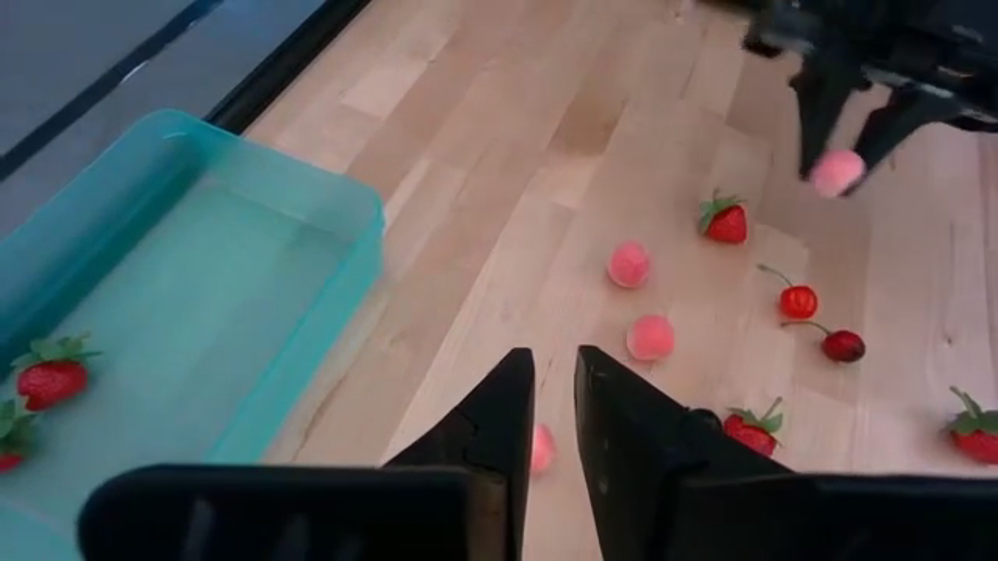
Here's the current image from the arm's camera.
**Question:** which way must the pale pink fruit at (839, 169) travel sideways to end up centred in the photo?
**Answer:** left

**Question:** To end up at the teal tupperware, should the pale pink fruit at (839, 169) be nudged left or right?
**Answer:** left

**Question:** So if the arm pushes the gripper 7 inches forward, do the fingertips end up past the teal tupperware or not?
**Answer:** no

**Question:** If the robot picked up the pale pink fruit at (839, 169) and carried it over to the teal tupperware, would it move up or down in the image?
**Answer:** down

